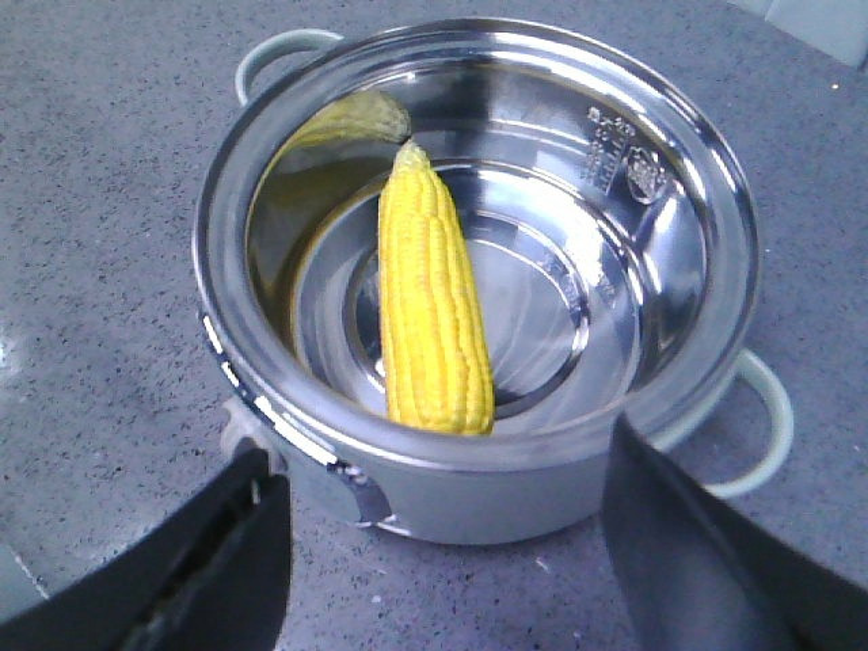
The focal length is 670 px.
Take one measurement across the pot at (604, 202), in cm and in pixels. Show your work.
Real size ~ 23.2 cm
Opposite edges: (202, 320), (755, 224)
Size in the image = sqrt((755 - 202)**2 + (320 - 224)**2) = 561 px
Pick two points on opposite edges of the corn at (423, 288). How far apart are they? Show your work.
Real size ~ 4.5 cm
Opposite edges: (380, 292), (473, 284)
Size in the image = sqrt((473 - 380)**2 + (292 - 284)**2) = 93 px
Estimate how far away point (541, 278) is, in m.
0.39
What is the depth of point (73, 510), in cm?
35.5
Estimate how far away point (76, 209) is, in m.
0.45
